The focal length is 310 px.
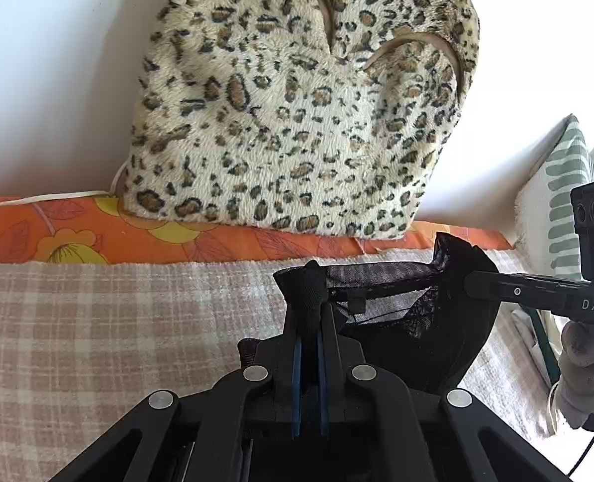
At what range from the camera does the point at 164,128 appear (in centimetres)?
22.5

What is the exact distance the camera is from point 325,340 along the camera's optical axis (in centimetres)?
9.4

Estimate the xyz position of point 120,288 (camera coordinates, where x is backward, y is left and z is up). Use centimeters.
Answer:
(-20.4, 13.6, -3.8)

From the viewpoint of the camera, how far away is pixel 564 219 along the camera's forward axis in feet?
1.877

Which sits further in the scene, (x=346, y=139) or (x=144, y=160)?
(x=346, y=139)

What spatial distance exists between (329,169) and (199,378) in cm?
23.2

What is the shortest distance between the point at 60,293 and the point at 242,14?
262mm

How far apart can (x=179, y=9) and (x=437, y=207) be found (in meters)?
0.601

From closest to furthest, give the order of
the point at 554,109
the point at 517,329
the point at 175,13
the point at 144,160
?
the point at 175,13 < the point at 144,160 < the point at 517,329 < the point at 554,109

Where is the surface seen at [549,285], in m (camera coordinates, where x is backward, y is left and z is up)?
(-0.138, -0.154, -0.029)

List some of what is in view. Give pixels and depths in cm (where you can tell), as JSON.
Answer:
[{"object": "striped green-white pillow", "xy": [559, 212], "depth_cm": 58.4}, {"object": "small black mesh garment", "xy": [420, 327]}, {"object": "checked beige blanket", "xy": [66, 342], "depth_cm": 15.7}, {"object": "large leopard-print cushion", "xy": [305, 103], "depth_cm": 26.4}, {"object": "orange floral sheet", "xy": [66, 232], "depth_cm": 21.2}, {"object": "white cable", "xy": [46, 197]}]

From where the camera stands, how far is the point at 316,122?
27.9cm

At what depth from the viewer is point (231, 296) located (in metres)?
0.244

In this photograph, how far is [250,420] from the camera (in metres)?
0.064

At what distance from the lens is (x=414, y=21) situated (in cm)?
23.5

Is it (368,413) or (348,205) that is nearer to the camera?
(368,413)

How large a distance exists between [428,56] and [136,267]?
0.352 m

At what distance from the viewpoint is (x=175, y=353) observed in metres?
0.192
